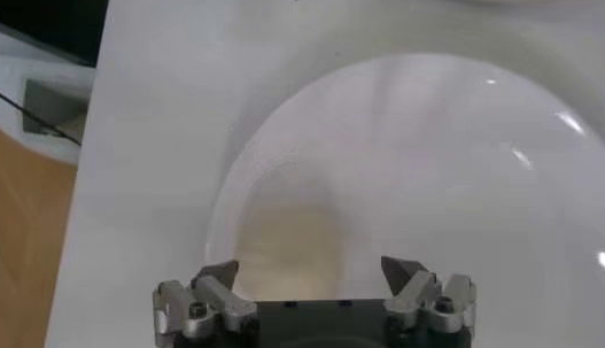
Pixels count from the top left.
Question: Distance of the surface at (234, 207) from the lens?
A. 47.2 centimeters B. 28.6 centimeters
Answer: B. 28.6 centimeters

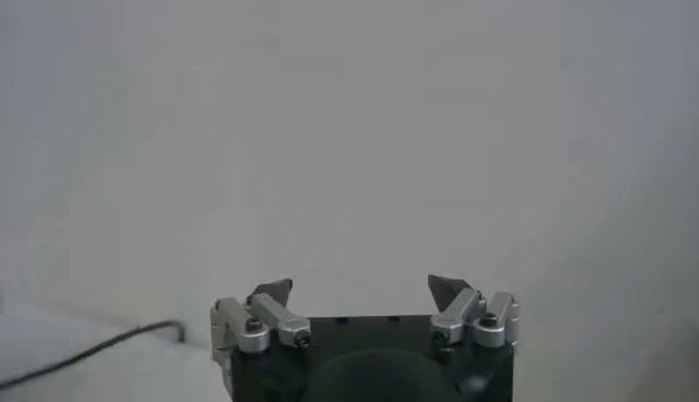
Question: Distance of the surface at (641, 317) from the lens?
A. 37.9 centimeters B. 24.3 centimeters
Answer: A. 37.9 centimeters

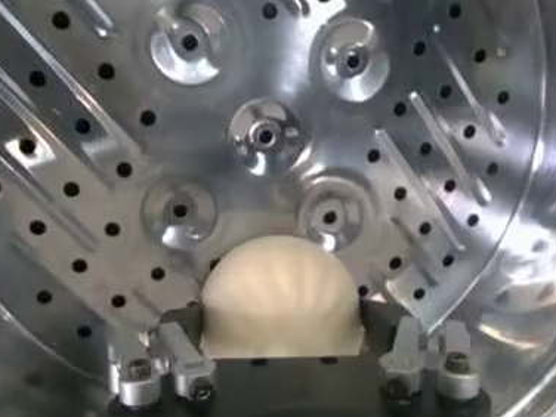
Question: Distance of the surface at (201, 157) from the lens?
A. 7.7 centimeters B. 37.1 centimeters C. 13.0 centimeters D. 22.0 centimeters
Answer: D. 22.0 centimeters

